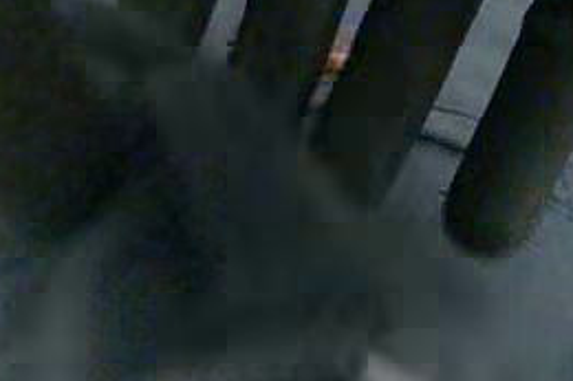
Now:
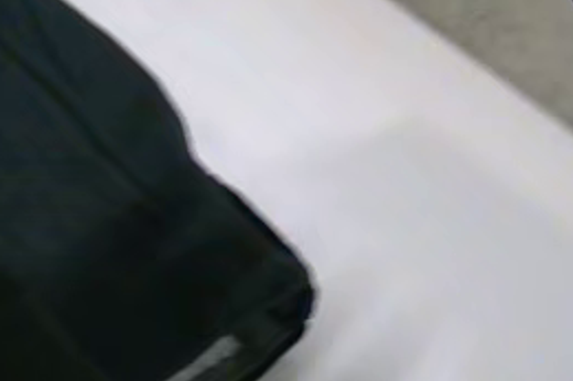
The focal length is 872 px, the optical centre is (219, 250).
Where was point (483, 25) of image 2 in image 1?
out of view
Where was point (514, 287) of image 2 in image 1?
out of view
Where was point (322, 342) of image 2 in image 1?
out of view
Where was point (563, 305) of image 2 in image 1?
out of view
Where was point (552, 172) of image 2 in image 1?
out of view
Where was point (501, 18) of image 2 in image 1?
out of view
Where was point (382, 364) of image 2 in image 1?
out of view
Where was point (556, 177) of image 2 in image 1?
out of view
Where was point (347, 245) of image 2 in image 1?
out of view
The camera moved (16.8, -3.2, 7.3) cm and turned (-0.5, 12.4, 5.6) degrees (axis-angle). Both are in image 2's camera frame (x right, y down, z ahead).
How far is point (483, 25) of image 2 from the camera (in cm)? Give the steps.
Same point in image 1: out of view, so can't triangulate
Depth ≈ 62.2 cm
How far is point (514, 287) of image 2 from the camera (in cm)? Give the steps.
Same point in image 1: out of view, so can't triangulate
Depth ≈ 38.0 cm
